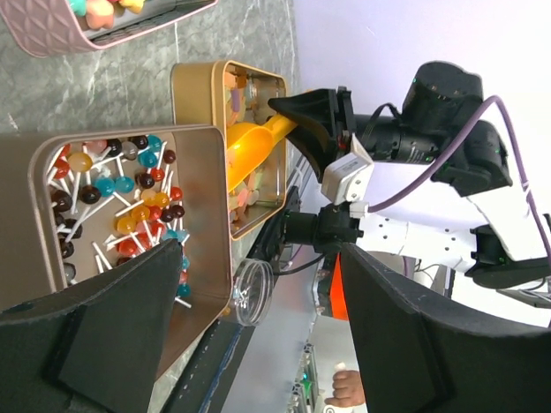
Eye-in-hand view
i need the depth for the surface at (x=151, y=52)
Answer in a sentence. The distance between the lens and the surface at (x=151, y=52) is 30.5 centimetres.
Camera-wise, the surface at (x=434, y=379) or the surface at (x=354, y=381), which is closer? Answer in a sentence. When the surface at (x=434, y=379) and the surface at (x=354, y=381) are compared by distance to the camera, the closer is the surface at (x=434, y=379).
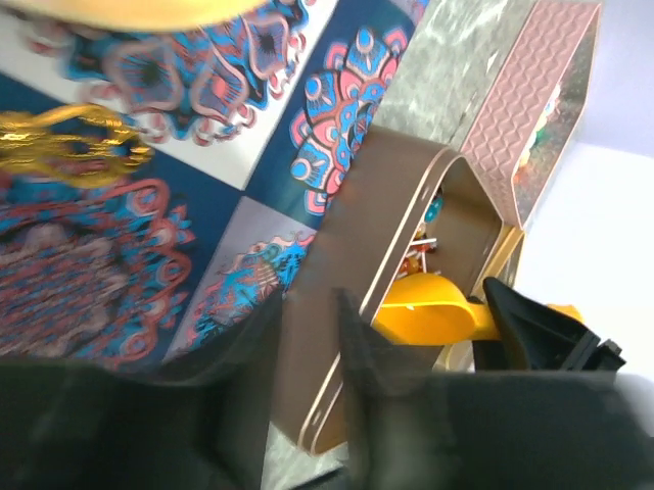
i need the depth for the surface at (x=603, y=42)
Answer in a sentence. The distance between the lens and the surface at (x=603, y=42) is 64.3 centimetres.
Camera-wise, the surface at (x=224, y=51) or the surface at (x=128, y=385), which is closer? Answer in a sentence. When the surface at (x=224, y=51) and the surface at (x=128, y=385) are compared by distance to the camera, the closer is the surface at (x=128, y=385).
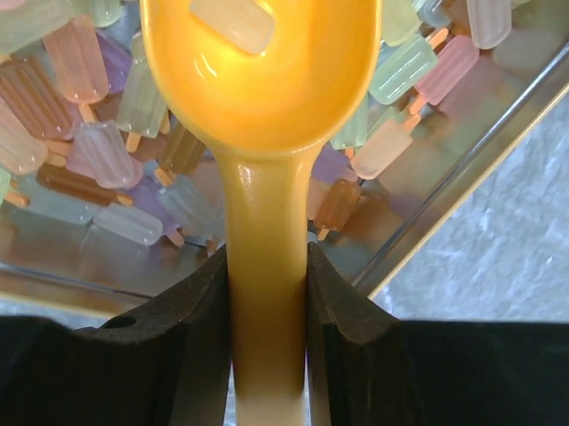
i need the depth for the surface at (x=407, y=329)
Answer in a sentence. The distance between the lens and the surface at (x=407, y=329) is 3.3 centimetres.
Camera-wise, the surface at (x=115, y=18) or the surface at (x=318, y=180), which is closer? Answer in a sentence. When the surface at (x=115, y=18) and the surface at (x=318, y=180) are compared by distance to the camera, the closer is the surface at (x=115, y=18).
